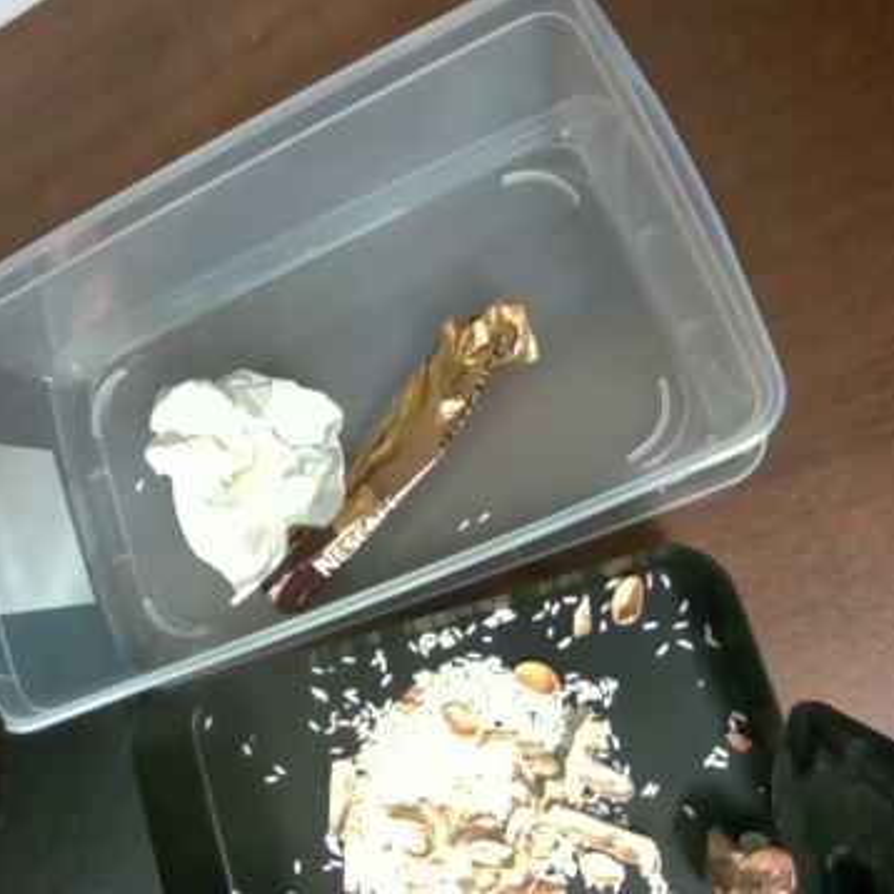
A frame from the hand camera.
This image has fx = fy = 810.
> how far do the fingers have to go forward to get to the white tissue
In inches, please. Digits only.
9.8
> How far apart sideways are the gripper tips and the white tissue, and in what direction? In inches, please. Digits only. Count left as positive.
2.4
